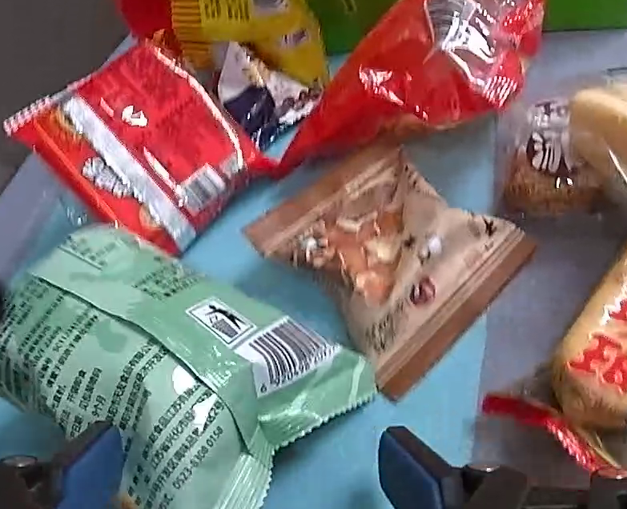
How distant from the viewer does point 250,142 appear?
26.9cm

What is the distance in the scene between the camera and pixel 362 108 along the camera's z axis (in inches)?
9.17

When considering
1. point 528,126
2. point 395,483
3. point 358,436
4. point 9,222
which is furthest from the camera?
point 9,222

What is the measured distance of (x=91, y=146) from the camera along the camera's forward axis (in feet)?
0.81

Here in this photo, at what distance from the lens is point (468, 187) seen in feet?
0.79

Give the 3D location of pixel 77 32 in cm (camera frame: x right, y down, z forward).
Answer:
(-26.9, -26.5, 62.4)

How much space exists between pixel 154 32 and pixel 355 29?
4.56 inches

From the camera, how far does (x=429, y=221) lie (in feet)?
0.68

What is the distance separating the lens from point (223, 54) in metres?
0.30

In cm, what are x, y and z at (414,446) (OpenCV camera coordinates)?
(2.1, 3.9, 11.6)

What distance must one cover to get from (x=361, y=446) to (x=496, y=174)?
128 mm

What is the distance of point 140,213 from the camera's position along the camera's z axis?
0.812 feet

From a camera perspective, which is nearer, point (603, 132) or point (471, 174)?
point (603, 132)

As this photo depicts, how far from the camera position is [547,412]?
0.15 meters

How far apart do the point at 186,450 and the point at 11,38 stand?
25.79 inches

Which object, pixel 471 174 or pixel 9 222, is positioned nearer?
pixel 471 174

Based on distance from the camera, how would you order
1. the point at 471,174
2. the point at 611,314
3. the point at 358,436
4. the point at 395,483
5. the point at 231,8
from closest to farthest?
the point at 395,483
the point at 611,314
the point at 358,436
the point at 471,174
the point at 231,8

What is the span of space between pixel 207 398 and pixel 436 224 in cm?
10.4

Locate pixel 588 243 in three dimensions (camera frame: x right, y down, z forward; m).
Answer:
(0.101, -0.005, 0.201)

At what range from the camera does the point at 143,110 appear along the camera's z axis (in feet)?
0.85

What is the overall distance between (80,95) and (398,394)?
0.19 metres

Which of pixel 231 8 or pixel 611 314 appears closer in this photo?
pixel 611 314

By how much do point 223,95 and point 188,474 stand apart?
8.63 inches
